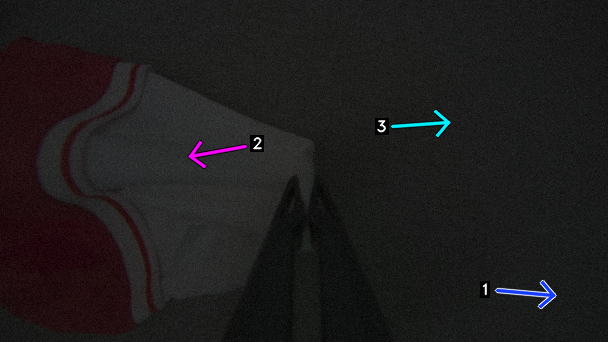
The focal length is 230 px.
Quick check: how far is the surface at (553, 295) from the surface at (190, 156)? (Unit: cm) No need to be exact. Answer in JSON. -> {"result_cm": 24}
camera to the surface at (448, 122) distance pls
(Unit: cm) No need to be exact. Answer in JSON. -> {"result_cm": 14}
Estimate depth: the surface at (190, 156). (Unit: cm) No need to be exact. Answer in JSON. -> {"result_cm": 12}
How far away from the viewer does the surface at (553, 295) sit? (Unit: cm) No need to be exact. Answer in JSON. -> {"result_cm": 14}
